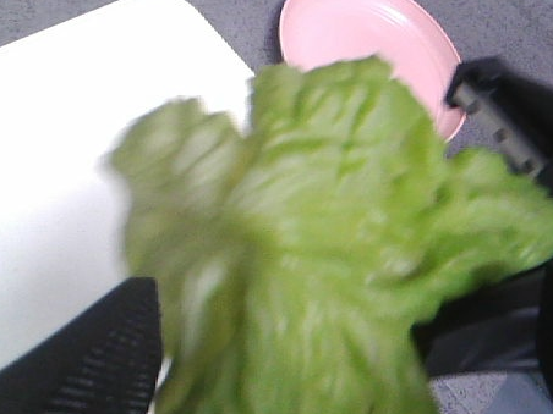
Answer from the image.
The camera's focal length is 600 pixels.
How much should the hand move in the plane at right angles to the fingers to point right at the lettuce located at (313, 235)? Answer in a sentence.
For a straight-on approach to the lettuce located at (313, 235), shift the end effector 7 millimetres to the left and 14 millimetres up.
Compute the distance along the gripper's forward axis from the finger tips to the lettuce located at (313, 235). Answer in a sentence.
The along-axis distance from the fingertips to the lettuce located at (313, 235) works out to 6 millimetres.
